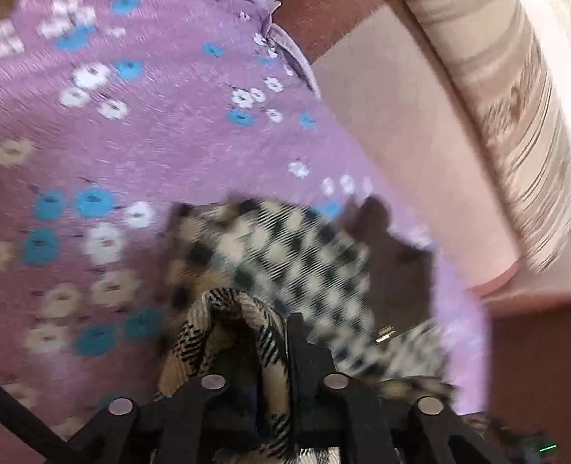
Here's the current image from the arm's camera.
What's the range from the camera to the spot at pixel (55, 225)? About 12.6 centimetres
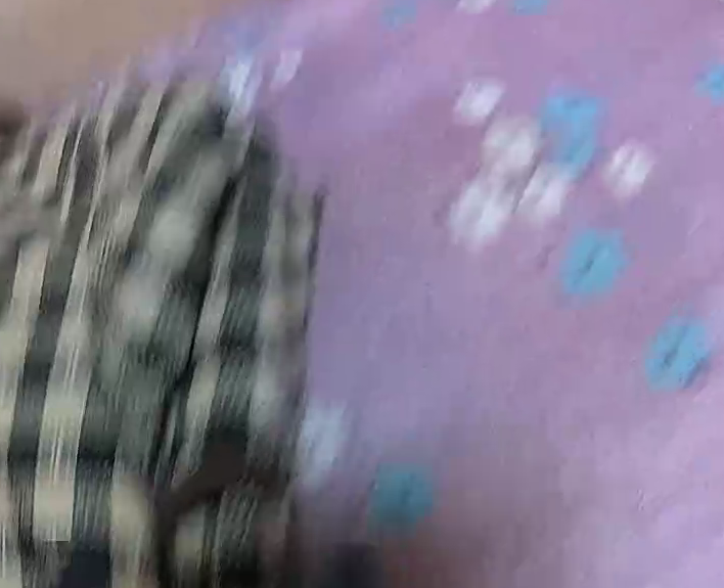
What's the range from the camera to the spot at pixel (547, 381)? About 17.7 centimetres
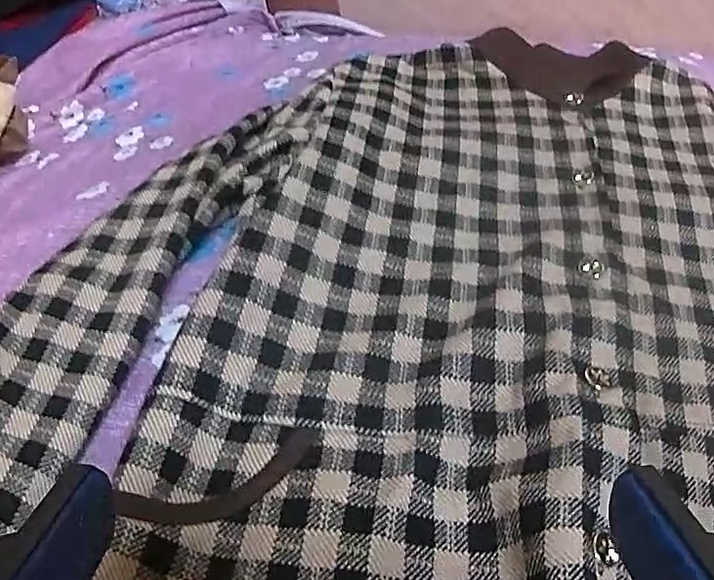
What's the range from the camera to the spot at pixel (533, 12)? About 59.2 centimetres
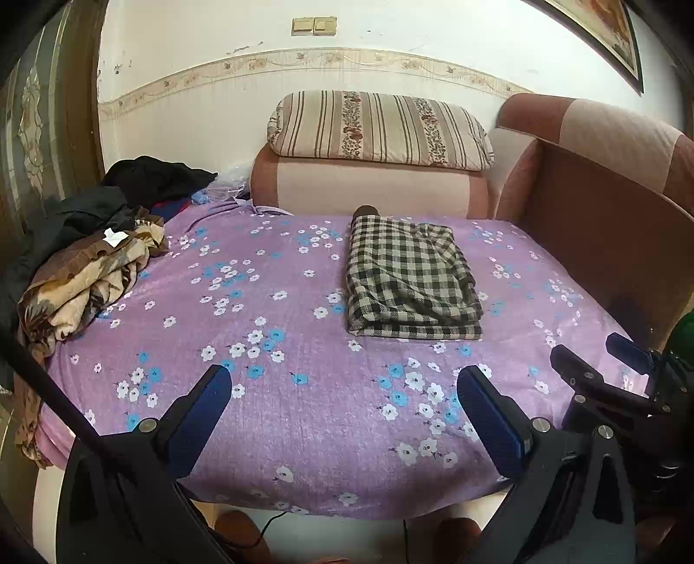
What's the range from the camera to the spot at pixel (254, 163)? About 78.8 centimetres
